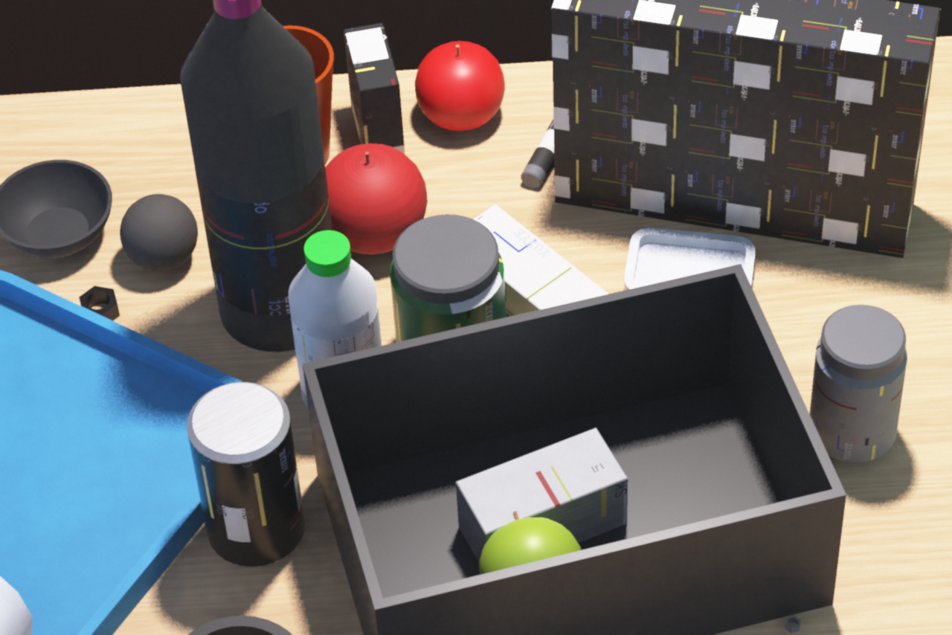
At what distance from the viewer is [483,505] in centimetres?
169.2

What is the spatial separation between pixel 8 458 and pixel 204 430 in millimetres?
208

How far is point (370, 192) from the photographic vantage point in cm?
185.7

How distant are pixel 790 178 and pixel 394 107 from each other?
299 mm

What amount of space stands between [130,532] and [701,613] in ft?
1.279

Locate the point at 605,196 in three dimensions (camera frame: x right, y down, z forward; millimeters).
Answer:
(95, -89, 1920)

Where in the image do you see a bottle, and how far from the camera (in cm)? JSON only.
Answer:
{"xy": [332, 303], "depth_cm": 172.6}

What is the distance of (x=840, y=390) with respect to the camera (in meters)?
1.713

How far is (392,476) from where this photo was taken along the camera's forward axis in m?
1.775

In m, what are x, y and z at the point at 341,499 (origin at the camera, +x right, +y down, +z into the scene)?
(-0.084, 0.113, 1.622)

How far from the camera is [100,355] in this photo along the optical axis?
1.854 m

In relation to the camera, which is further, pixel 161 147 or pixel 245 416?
pixel 161 147

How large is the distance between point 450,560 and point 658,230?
32.2cm

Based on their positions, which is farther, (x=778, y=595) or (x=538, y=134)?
(x=538, y=134)

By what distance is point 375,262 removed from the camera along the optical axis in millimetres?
1906

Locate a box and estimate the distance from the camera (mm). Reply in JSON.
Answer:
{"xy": [548, 490], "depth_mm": 1698}

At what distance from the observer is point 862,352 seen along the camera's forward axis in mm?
1699

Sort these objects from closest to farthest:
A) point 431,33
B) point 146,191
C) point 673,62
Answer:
point 673,62 < point 146,191 < point 431,33

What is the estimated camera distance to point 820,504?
5.271 ft
